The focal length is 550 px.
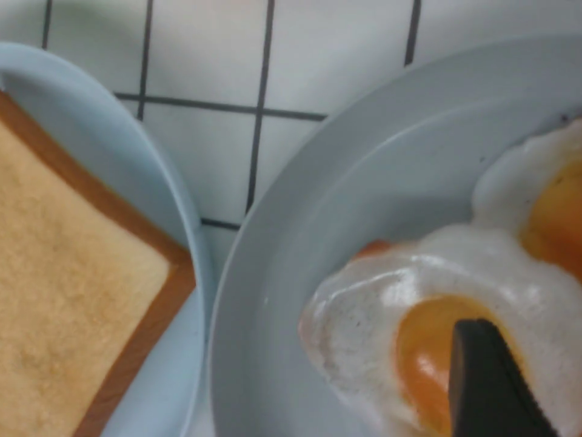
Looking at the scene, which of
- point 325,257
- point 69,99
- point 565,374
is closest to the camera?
point 565,374

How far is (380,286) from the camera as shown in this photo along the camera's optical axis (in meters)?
0.153

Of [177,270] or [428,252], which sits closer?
[428,252]

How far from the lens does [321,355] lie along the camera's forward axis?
16.7 centimetres

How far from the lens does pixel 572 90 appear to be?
0.141 metres

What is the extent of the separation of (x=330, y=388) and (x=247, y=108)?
99 mm

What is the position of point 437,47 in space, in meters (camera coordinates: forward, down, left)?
(0.164, -0.051, -0.044)

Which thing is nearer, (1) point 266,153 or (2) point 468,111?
(2) point 468,111

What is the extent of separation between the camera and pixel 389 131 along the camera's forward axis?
0.168 meters

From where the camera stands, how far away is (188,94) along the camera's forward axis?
0.667ft

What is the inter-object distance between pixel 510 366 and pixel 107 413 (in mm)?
173

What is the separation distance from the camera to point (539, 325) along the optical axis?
0.128 meters

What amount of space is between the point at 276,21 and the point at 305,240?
0.244 feet

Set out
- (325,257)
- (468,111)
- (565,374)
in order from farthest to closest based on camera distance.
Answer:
1. (325,257)
2. (468,111)
3. (565,374)

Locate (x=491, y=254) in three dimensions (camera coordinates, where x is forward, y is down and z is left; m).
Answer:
(0.136, 0.009, -0.051)

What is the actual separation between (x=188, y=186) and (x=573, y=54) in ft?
0.429

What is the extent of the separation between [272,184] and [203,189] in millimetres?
36

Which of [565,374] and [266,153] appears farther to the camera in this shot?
[266,153]

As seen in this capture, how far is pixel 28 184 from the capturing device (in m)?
0.211

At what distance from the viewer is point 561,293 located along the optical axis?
0.127 m

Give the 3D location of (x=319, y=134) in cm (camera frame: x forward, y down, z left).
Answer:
(17.0, -2.6, -0.9)

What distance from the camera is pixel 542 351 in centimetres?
12.8

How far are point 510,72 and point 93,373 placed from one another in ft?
0.563
